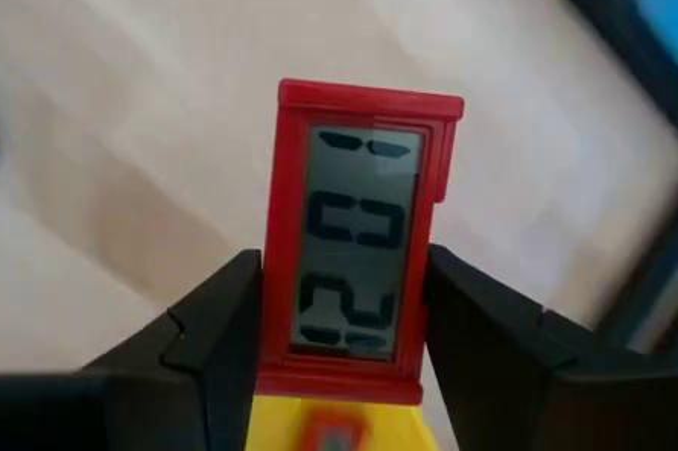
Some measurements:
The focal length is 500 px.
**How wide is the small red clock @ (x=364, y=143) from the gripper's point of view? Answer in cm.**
Approx. 3.1 centimetres.

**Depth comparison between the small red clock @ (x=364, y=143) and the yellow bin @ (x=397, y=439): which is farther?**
The yellow bin.

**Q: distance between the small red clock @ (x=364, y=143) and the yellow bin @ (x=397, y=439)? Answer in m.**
Approx. 0.213 metres.

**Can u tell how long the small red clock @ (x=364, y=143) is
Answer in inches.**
Approx. 2.3 inches.

